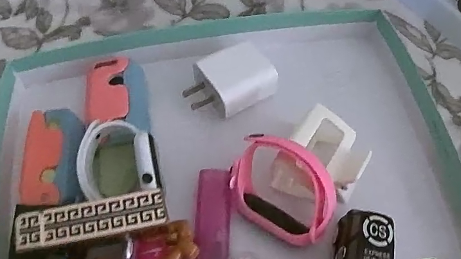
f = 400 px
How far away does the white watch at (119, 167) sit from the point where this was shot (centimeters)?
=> 23.0 cm
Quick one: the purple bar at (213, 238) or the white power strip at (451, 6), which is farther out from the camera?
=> The white power strip
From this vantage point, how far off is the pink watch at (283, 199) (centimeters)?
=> 23.5 cm
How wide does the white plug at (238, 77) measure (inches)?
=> 1.7 in
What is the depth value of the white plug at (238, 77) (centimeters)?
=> 24.8 cm
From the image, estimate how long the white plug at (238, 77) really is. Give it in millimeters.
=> 62 mm
